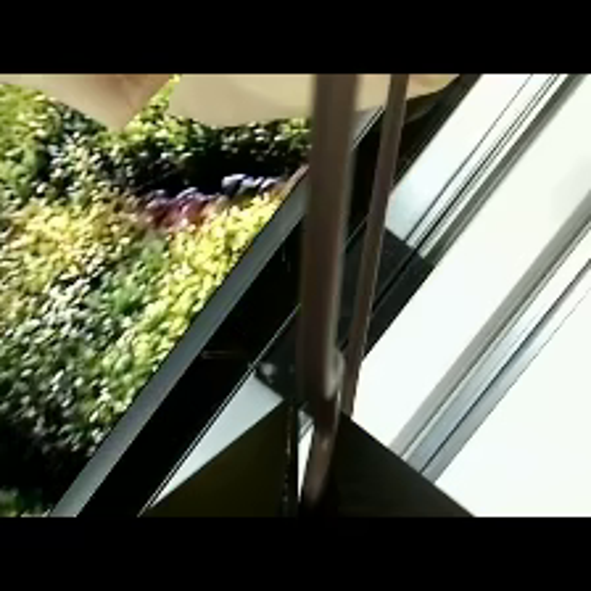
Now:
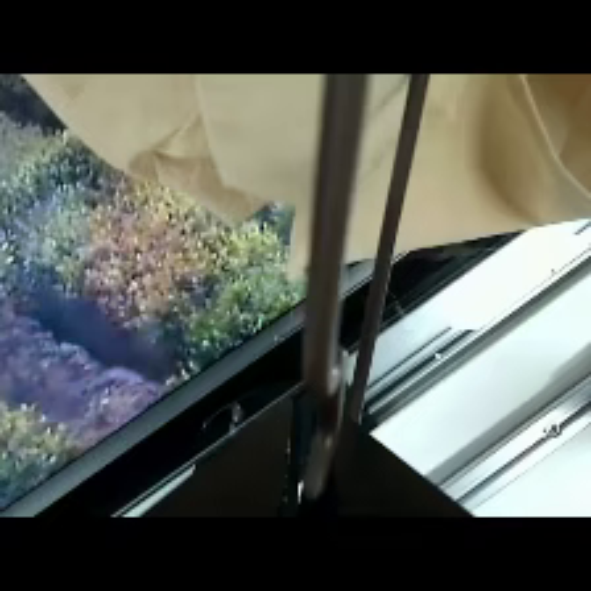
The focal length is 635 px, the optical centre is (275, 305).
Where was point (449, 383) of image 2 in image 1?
[495, 198]
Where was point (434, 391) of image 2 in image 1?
[480, 212]
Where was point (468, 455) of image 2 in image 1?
[537, 267]
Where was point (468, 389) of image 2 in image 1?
[517, 197]
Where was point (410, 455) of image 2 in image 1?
[475, 286]
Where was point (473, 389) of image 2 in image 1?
[523, 195]
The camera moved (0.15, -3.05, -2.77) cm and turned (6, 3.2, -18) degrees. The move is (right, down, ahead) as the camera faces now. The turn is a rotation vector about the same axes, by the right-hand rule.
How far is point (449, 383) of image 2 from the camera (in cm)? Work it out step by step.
Match in image 1: (495, 198)
Lens distortion: small
With the camera's turn undone = (495, 198) rotated by (-6, -3.2, 18) degrees = (467, 331)
Parallax in y = 331 - 383 = -52 px
Pixels from centre = 331 - 305 = 26 px
Depth = (focal length * move down - pixels from centre * move ahead) / parallax = (635 * (-3.05) - 26 * (-2.77)) / (-52) = (-1936.75 - (-72.02)) / (-52) = -1864.73 / (-52) = 35.9 cm
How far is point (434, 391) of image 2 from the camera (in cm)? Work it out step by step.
Match in image 1: (480, 212)
Lens distortion: small
With the camera's turn undone = (480, 212) rotated by (-6, -3.2, 18) degrees = (449, 340)
Parallax in y = 340 - 391 = -51 px
Pixels from centre = 340 - 305 = 35 px
Depth = (focal length * move down - pixels from centre * move ahead) / parallax = (635 * (-3.05) - 35 * (-2.77)) / (-51) = (-1936.75 - (-96.95)) / (-51) = -1839.8 / (-51) = 36.1 cm
